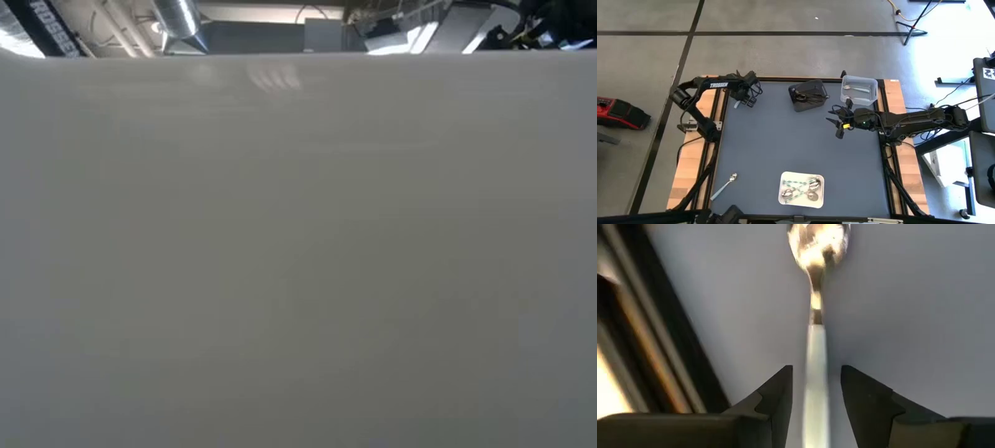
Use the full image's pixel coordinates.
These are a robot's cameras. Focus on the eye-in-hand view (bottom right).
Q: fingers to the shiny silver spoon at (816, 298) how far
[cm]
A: 4.0cm away.
